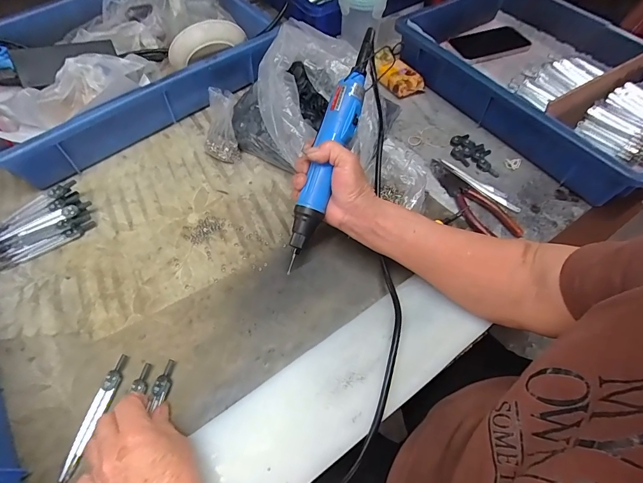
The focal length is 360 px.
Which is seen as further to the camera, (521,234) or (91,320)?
(521,234)

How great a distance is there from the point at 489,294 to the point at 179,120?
49.6cm

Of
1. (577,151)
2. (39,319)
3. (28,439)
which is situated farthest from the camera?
(577,151)

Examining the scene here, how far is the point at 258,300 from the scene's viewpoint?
40.6 centimetres

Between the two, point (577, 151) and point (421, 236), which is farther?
point (577, 151)

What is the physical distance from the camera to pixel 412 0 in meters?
0.668

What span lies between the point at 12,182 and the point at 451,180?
1.937 ft

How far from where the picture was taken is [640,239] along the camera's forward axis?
26.4cm

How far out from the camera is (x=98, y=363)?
1.191 feet

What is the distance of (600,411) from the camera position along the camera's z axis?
213 mm

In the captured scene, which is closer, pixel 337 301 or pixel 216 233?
pixel 337 301

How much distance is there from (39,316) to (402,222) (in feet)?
1.327

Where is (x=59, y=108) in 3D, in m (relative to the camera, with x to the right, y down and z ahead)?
(-0.354, -0.180, 0.485)

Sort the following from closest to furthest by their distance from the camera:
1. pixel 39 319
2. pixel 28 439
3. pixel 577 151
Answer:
pixel 28 439 → pixel 39 319 → pixel 577 151

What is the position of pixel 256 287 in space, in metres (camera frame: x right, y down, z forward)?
(-0.075, 0.053, 0.416)

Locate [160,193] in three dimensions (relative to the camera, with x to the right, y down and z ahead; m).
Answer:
(-0.217, -0.065, 0.483)

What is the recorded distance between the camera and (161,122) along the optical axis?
20.76 inches

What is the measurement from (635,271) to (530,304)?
105mm

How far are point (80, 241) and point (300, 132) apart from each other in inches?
12.02

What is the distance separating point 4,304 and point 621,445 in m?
0.547

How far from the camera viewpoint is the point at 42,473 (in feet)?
1.033

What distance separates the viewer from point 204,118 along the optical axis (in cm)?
55.7

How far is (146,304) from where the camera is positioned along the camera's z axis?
400mm
